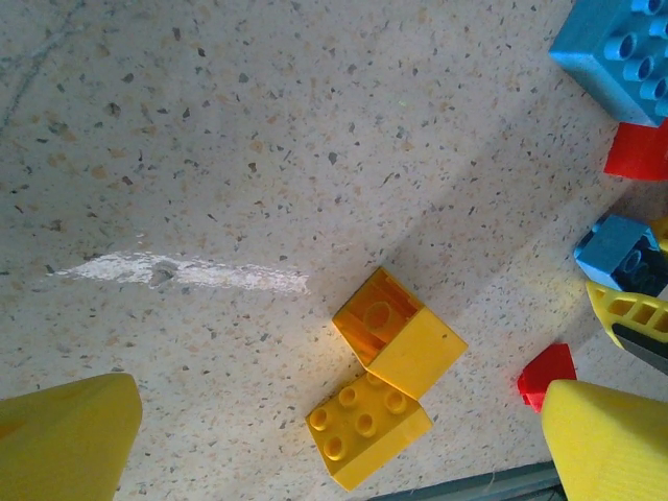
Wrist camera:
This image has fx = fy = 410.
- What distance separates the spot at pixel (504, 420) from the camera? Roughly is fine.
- approximately 28 centimeters
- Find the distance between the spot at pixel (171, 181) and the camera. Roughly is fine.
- approximately 12 centimeters
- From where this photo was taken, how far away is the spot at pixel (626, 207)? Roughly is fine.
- approximately 23 centimeters
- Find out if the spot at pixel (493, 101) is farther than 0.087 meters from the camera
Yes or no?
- yes
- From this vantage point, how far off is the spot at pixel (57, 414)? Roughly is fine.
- approximately 7 centimeters
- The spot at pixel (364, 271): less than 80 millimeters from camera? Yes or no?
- no
